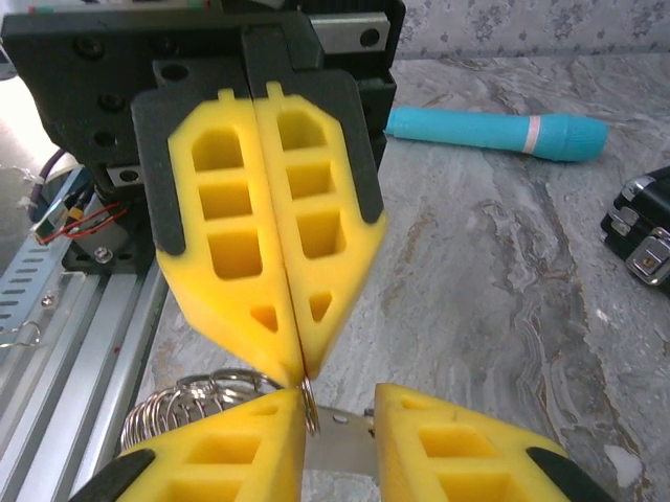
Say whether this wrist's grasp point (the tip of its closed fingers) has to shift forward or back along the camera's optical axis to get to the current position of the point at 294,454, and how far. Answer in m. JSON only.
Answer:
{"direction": "back", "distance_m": 0.017}

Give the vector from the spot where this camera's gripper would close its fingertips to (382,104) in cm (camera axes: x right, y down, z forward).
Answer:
(1.4, -8.5, 4.3)

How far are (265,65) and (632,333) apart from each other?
31.1cm

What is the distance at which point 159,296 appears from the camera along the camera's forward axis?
0.317 metres

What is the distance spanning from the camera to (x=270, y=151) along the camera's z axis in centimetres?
9.1

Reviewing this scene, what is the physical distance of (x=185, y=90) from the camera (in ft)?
0.299

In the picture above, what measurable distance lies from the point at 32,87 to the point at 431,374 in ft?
0.819

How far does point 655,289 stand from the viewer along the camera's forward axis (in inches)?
12.13

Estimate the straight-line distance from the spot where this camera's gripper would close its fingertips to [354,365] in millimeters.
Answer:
185

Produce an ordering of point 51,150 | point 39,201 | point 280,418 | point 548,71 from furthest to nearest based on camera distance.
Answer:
point 548,71
point 51,150
point 39,201
point 280,418

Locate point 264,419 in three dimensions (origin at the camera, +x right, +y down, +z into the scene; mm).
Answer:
(-13, 31, 75)

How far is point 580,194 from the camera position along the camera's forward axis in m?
0.382

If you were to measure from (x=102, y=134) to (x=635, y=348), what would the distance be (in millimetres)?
332

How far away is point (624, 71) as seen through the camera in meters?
0.543

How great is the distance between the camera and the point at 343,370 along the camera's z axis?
272mm

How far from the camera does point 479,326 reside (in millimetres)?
291

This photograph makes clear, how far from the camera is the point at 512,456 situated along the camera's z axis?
0.200 feet

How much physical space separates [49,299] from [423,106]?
1.402 feet

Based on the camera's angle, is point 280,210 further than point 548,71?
No

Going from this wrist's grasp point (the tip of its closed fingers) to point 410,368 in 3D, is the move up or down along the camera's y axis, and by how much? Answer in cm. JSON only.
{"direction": "down", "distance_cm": 4.3}

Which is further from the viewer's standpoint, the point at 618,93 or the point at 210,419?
the point at 618,93

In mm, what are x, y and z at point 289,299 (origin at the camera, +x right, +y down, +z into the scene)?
(-10, 10, 85)

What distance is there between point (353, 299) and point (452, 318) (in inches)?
8.82

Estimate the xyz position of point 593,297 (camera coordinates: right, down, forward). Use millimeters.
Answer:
(193, 35, 306)

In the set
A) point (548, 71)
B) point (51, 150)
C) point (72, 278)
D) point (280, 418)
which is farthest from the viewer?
point (548, 71)

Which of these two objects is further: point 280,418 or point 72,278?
point 72,278
